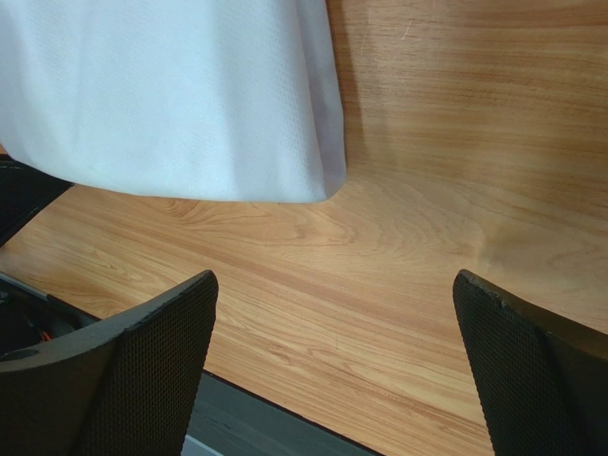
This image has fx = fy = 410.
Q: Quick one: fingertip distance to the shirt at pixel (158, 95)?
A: around 98 mm
